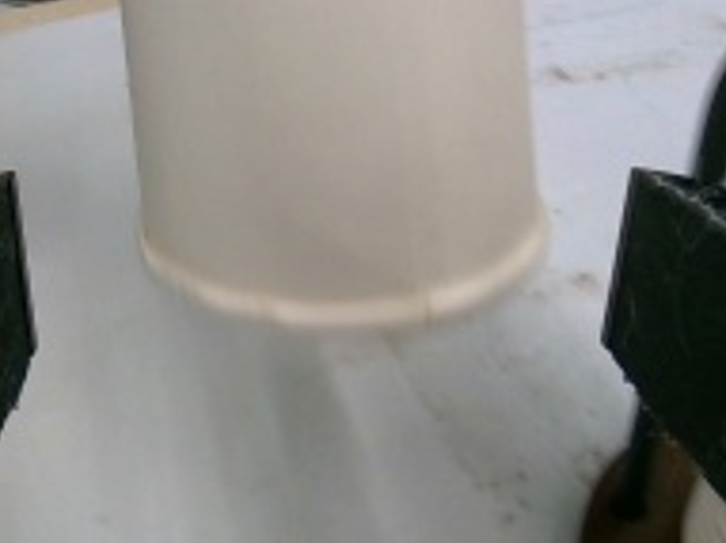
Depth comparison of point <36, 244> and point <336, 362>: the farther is point <36, 244>.
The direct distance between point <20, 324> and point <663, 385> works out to 8 cm.
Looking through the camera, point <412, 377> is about 25 cm away.
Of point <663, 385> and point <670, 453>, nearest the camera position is point <663, 385>.
